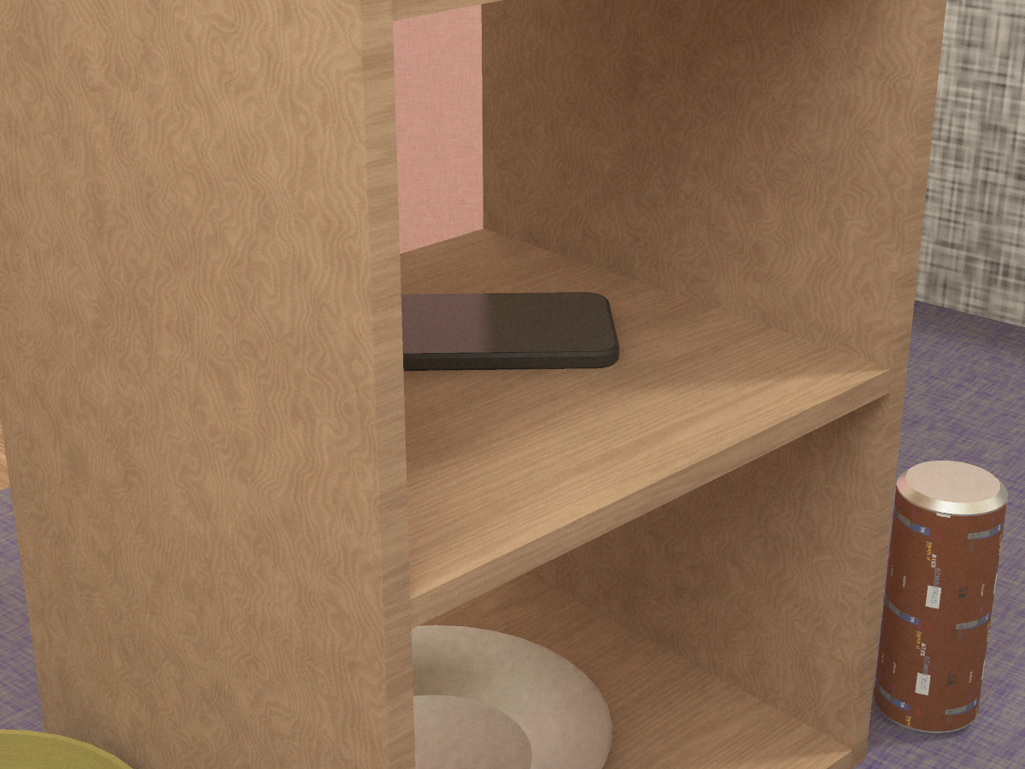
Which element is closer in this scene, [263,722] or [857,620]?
[263,722]

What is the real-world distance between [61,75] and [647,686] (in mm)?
443

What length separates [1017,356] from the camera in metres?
1.284

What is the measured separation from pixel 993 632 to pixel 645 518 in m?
0.219

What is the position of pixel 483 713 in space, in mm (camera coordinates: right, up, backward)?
(-15, -166, -829)

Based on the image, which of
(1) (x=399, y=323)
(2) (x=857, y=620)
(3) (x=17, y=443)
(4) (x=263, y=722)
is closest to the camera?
(1) (x=399, y=323)

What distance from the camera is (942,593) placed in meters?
0.800

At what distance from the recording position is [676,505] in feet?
2.791

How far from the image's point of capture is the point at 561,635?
2.959 feet

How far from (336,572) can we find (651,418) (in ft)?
0.579

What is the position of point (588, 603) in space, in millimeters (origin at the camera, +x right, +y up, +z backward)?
(43, -124, -926)

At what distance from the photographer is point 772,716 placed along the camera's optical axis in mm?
833

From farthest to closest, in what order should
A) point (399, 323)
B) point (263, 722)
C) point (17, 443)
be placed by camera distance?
1. point (17, 443)
2. point (263, 722)
3. point (399, 323)

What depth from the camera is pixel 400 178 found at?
3.105 metres

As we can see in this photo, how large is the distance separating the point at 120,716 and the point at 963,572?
40.1 centimetres

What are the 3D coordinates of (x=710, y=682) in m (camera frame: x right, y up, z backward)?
(0.104, -0.156, -0.861)

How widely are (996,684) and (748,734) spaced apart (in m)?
0.153

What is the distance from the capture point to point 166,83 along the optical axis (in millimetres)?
545

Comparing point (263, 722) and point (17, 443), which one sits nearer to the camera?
point (263, 722)

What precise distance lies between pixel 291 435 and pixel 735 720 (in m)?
0.369

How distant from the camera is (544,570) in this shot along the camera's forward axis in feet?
3.107

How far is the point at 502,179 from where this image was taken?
2.877 ft

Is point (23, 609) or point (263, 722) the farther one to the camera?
point (23, 609)
